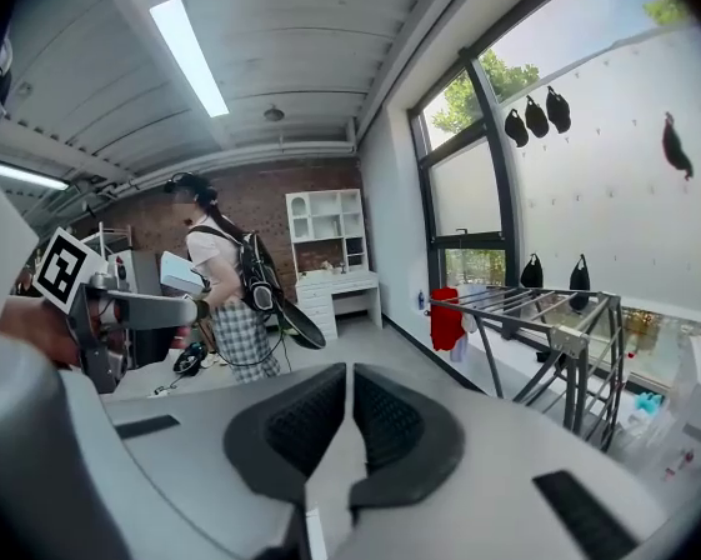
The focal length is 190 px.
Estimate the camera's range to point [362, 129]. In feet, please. 7.2ft
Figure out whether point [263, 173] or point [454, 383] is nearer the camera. point [454, 383]
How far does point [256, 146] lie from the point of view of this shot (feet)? 6.8ft
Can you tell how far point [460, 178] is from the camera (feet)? 4.5ft
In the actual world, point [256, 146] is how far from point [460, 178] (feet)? 8.1ft
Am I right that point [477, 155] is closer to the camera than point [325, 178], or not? yes
